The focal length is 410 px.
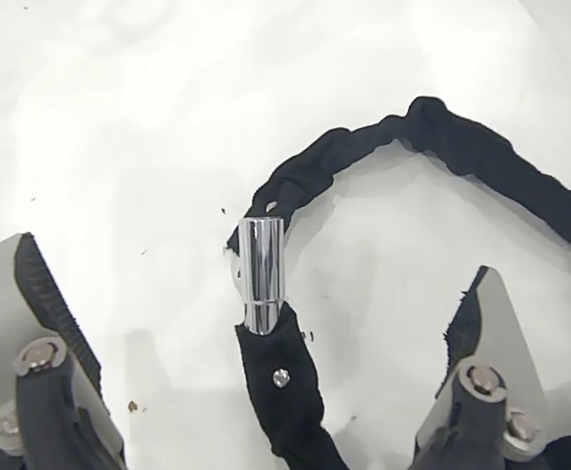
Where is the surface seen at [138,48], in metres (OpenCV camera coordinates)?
(-0.100, -0.127, 0.270)

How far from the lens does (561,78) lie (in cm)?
25.1

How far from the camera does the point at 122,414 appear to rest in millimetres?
173

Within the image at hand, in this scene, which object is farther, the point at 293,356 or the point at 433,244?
the point at 433,244

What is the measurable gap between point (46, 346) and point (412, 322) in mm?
153

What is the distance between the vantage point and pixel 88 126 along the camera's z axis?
0.243m

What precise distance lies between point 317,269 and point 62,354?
134mm

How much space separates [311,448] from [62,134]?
224mm

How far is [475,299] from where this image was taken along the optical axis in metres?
0.106

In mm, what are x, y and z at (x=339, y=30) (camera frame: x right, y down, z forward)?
(36, -136, 272)

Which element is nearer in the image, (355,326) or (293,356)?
(293,356)

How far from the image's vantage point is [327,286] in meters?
0.197

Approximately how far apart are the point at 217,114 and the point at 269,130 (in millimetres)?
34

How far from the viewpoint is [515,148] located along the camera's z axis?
22.9 centimetres

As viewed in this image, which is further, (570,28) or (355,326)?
(570,28)

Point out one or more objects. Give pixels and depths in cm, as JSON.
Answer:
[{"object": "lock cylinder", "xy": [259, 283], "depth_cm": 16.2}]

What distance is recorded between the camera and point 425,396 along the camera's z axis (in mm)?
174

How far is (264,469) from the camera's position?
0.537 ft
